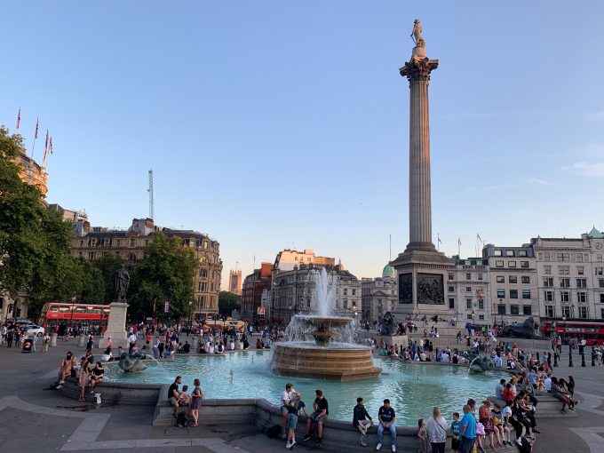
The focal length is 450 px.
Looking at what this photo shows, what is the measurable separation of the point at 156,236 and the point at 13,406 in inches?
2132

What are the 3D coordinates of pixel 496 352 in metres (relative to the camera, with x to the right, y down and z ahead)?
(12.97, 8.40, 30.05)

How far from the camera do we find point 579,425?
1387 cm

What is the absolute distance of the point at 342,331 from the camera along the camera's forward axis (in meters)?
41.3

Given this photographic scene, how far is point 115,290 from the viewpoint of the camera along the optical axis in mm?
31641

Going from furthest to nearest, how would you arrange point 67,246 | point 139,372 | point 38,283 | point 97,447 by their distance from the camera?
point 67,246, point 38,283, point 139,372, point 97,447

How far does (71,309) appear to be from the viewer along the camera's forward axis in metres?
47.8

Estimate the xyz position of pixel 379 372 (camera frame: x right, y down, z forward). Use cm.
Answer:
(370, 696, 2142)

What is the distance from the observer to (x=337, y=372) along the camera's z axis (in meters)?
19.6

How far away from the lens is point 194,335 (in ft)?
158

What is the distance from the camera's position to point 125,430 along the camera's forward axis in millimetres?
11797

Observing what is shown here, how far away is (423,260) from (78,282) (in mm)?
39869

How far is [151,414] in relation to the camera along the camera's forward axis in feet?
44.5

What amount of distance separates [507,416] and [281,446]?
6.08 metres

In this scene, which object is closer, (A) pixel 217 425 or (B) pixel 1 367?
(A) pixel 217 425

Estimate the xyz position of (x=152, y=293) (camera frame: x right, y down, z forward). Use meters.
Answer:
(-20.47, 9.17, 61.47)

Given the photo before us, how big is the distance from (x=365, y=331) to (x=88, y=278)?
38.8m

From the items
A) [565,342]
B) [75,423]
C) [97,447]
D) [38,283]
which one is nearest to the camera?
[97,447]

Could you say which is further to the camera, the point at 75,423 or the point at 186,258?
the point at 186,258

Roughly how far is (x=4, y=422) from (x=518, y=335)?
41162mm

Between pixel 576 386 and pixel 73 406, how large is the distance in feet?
71.9

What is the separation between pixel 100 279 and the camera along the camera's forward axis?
69.5 metres

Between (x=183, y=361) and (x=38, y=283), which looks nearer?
(x=183, y=361)
